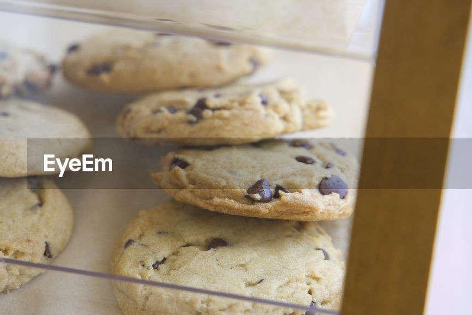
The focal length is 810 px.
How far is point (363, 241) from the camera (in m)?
0.247
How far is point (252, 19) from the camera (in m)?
0.269
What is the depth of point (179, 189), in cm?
32.0
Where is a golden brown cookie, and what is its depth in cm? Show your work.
Location: (227, 271)
Endpoints: (112, 265), (340, 294)
Apparent size = √((340 − 112)² + (294 − 265)²) = 230 px
Physical size ≈ 8.7 cm
Depth = focal length × physical size ÷ apparent size = 810 × 8.7 ÷ 230 = 30.6 cm
